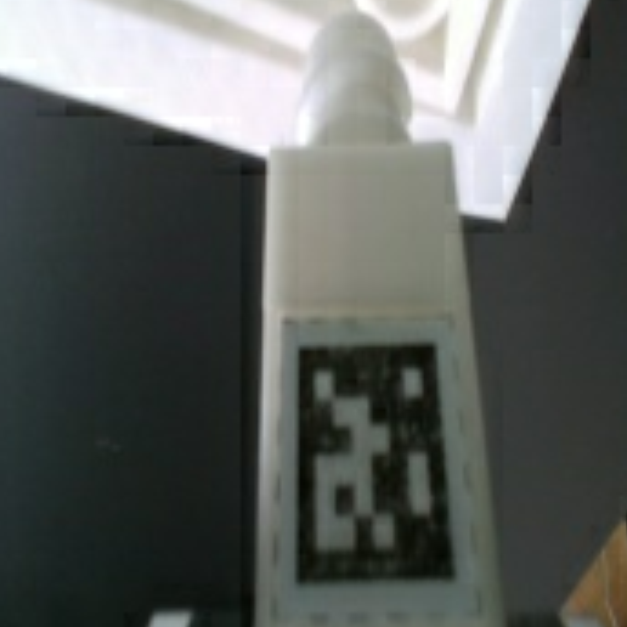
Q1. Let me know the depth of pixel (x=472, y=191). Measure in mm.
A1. roughly 186 millimeters

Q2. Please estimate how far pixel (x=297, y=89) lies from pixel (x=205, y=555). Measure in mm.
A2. roughly 214 millimeters

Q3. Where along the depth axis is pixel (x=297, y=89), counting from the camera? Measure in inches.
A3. roughly 6.7 inches

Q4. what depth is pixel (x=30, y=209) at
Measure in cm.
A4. roughly 22.6 centimeters

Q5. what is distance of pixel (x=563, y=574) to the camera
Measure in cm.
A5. roughly 34.7 centimeters

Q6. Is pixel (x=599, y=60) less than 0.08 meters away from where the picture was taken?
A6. no

